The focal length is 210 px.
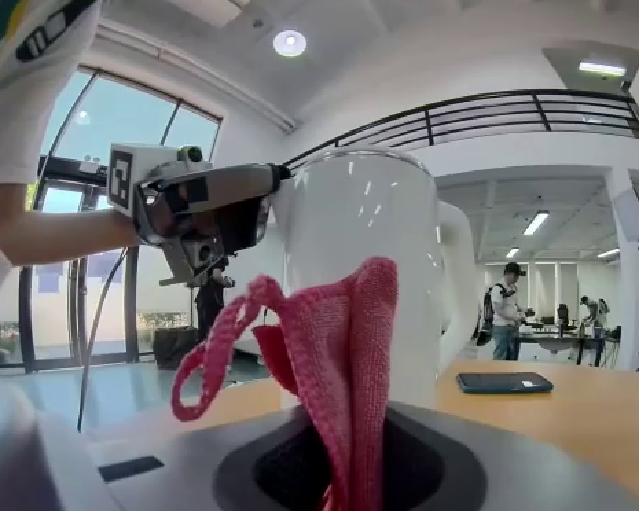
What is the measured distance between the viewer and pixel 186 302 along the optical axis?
354.9 cm

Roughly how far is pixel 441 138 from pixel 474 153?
2.138ft

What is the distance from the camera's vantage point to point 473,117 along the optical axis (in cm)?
230.6

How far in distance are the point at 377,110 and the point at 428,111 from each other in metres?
0.975

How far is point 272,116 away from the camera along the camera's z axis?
463.2 centimetres

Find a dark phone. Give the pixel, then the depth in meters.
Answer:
(505, 383), 0.239 meters

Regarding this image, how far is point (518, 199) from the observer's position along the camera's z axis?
2514 millimetres

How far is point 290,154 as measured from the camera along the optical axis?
15.592ft

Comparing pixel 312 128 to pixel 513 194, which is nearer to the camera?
pixel 513 194

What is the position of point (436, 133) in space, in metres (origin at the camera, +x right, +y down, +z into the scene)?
(1.638, -1.883, 2.654)

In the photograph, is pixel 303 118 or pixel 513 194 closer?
pixel 513 194

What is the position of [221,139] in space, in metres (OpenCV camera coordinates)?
(-2.007, -2.384, 4.004)

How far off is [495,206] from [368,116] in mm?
2781

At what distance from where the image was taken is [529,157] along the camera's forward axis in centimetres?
168.9

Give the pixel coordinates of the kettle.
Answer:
(364, 254)

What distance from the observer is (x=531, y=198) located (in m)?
2.374

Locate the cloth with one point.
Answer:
(338, 389)

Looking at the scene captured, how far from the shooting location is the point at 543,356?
138.4 centimetres

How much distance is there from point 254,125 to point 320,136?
1612mm
